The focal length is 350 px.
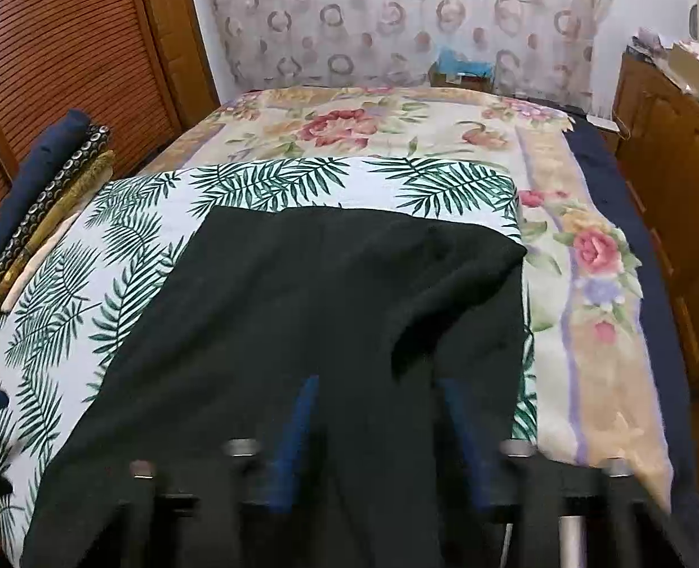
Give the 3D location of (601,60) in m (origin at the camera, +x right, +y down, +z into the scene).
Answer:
(1.250, -1.175, 1.161)

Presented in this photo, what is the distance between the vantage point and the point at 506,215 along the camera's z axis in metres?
0.239

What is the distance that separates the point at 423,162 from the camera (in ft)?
0.979

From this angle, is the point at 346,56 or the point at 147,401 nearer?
the point at 147,401

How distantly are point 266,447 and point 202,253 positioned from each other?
206 millimetres

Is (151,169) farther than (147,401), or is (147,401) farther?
(151,169)

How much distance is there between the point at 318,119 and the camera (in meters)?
1.045

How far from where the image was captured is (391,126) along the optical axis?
940 millimetres

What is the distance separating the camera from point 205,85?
5.844ft

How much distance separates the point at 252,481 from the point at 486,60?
194.9 cm

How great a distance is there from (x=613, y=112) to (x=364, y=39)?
55.52 inches

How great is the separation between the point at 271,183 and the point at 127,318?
0.172 m

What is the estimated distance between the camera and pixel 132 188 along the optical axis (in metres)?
0.370

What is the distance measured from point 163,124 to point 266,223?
1214 mm

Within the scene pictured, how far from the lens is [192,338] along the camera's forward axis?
0.191 metres

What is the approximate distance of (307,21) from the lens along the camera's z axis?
1514mm

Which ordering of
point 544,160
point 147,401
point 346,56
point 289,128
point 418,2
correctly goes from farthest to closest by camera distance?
point 346,56 > point 418,2 > point 289,128 > point 544,160 > point 147,401

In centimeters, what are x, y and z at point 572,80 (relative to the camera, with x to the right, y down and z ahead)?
(111.2, -106.9, 129.6)

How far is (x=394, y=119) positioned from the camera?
97.4 centimetres

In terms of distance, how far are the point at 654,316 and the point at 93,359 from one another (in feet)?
2.454

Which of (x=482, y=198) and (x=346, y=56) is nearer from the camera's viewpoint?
(x=482, y=198)

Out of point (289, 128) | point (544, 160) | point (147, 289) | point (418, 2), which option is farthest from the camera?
point (418, 2)

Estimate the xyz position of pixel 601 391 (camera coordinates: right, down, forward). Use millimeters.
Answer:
(344, 147, 372)
